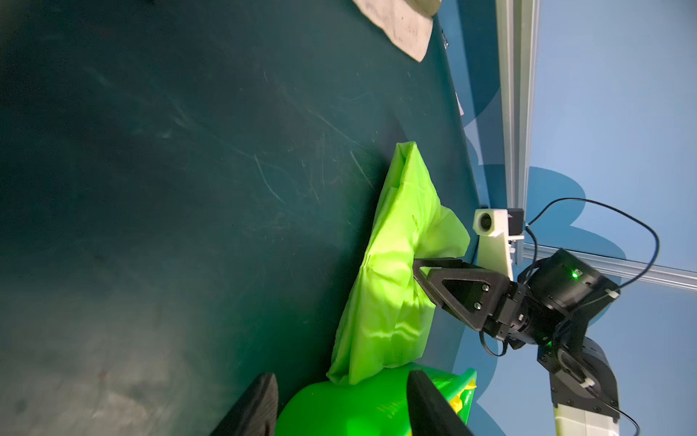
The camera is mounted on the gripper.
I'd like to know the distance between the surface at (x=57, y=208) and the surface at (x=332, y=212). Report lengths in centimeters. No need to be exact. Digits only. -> 15
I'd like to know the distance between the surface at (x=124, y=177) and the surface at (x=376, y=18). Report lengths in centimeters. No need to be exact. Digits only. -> 21
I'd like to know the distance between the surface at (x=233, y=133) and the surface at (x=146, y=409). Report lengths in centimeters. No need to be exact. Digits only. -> 14
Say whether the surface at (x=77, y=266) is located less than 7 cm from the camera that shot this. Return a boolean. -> False
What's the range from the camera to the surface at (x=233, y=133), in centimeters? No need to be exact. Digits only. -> 13
